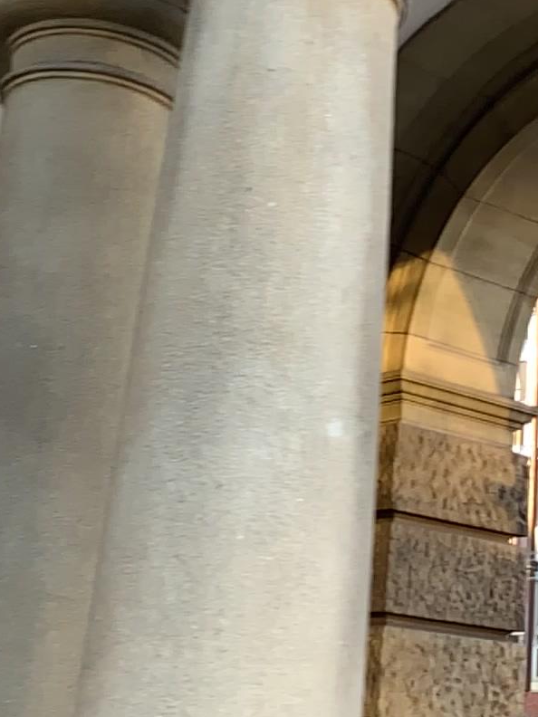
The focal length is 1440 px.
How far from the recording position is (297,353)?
2067 mm

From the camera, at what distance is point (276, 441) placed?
79.9 inches

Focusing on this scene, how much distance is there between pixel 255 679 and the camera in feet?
6.38

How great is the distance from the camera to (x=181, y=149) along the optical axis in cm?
220

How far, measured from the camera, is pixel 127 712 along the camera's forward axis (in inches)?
77.5

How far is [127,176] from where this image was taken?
273 cm

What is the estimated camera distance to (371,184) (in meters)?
2.22

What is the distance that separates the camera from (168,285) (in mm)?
2126

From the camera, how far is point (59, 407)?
2627 mm
